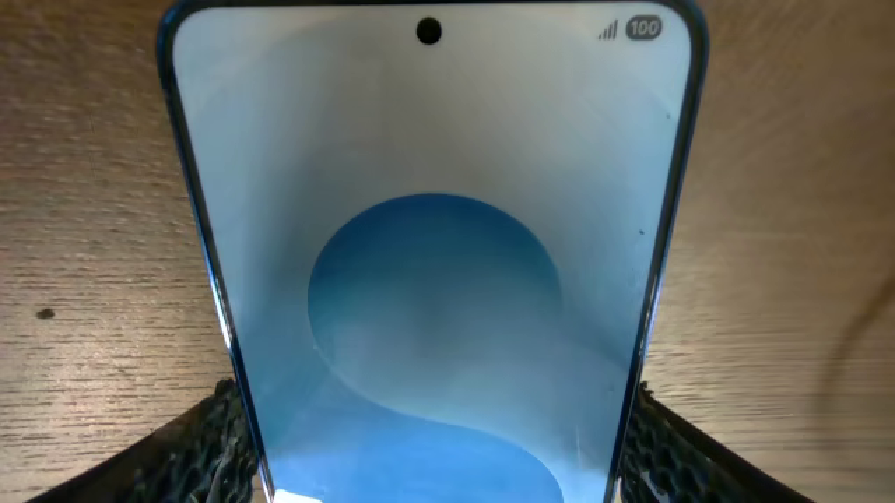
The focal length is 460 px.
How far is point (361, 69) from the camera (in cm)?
6.4
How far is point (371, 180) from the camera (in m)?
0.070
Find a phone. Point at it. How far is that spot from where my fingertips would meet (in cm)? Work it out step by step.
Where the fingertips would meet: pixel (444, 413), depth ≈ 9.5 cm
Phone: pixel (434, 147), depth ≈ 6.8 cm
Forward = object depth - fingertip depth = 6.8 - 9.5 = -2.7 cm
Right of the fingertips ≈ -0.1 cm
Down from the fingertips ≈ -4.9 cm
Distance = sqrt(forward^2 + right^2 + down^2) = sqrt((-2.7)^2 + (-0.1)^2 + (-4.9)^2) = 5.6 cm
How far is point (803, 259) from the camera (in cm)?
12.8
